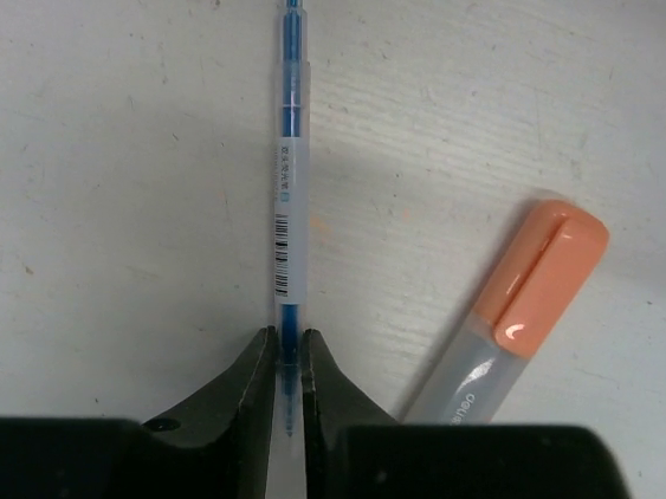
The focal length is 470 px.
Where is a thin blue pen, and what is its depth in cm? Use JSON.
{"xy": [292, 148], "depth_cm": 13.4}
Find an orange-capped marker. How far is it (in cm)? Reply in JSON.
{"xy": [558, 245], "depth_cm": 12.8}
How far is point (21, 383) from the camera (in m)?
0.156
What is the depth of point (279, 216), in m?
0.138
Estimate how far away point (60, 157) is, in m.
0.139
